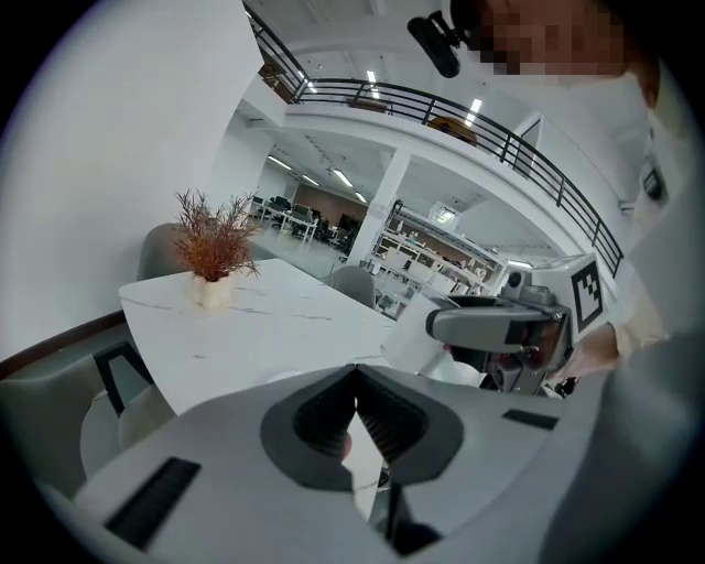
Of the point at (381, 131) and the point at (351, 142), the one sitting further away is the point at (351, 142).
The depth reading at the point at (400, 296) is 2.63 meters.
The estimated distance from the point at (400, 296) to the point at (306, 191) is 4.73 meters.
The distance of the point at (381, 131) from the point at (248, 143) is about 3.25 meters.
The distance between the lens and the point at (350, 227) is 4.93 meters.
